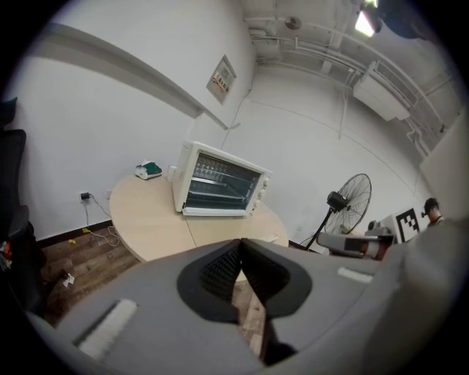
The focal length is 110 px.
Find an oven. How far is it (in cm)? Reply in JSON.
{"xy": [218, 184], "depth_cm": 68.1}
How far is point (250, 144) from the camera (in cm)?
174.5
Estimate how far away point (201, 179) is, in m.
0.60
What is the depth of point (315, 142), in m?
1.46
